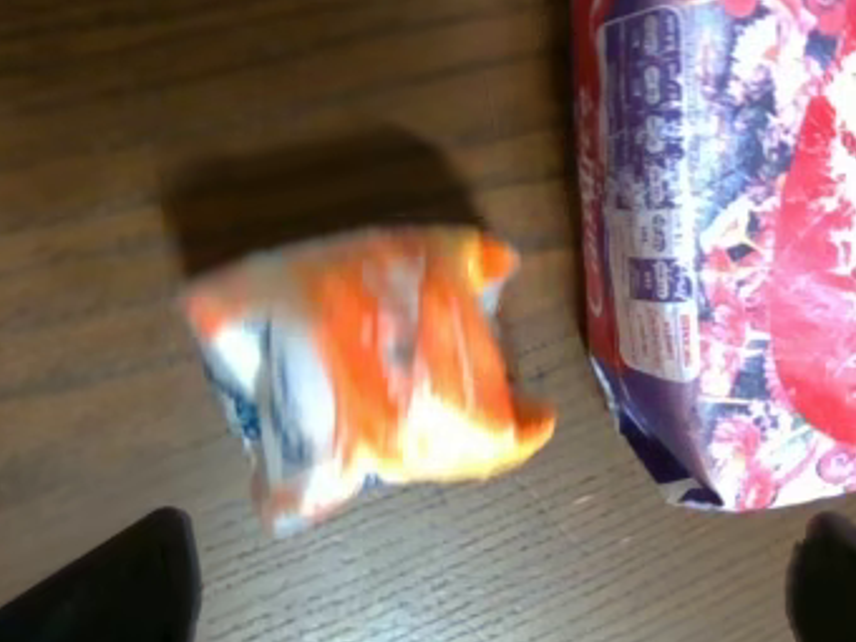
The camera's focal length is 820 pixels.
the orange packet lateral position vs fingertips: 2.8 cm left
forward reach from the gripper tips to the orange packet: 6.7 cm
